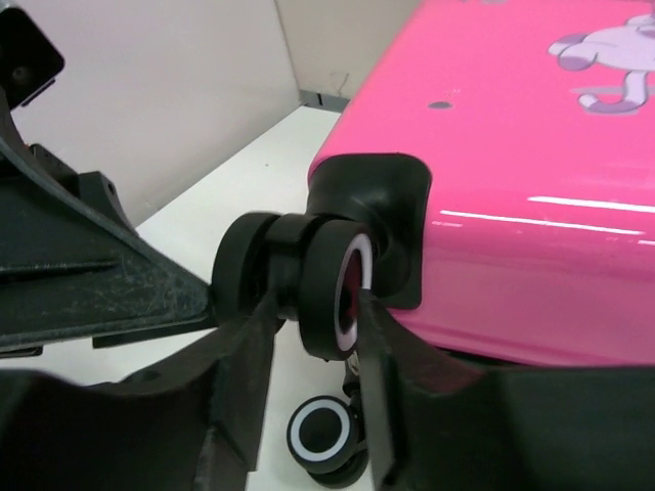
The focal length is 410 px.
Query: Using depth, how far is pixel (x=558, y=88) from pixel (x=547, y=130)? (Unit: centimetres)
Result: Roughly 4.4 cm.
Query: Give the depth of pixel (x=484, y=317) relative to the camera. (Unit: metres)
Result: Close to 0.204 m.
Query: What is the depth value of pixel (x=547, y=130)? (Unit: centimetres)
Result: Roughly 19.7 cm.
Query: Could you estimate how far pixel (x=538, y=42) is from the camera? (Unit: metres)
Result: Depth: 0.263 m.
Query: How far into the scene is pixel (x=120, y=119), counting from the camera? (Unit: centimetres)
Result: The depth is 57.4 cm.
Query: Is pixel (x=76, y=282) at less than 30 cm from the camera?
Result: Yes
